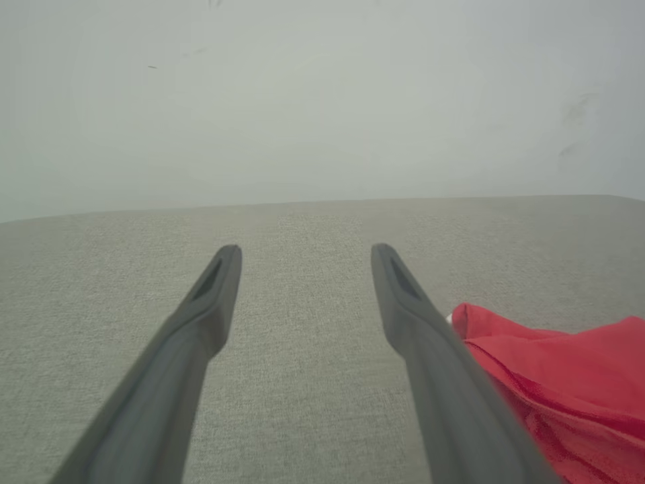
[request] In three-dimensional space, how far apart are the spot at pixel (302,425) and the spot at pixel (120,90)? (in centimetres)
[reply] That's roughly 56.6 cm.
[request] The spot at pixel (193,158) — depth? (in centimetres)
[reply] Somewhere near 58.8 cm.
[request] Of the spot at pixel (120,90) and the spot at pixel (294,372), which one is farther from the camera?
[reply] The spot at pixel (120,90), I'd say.
[request] Say how far the spot at pixel (39,402) is from the spot at pixel (381,382). (in centimetres)
[reply] Looks like 21.6 cm.
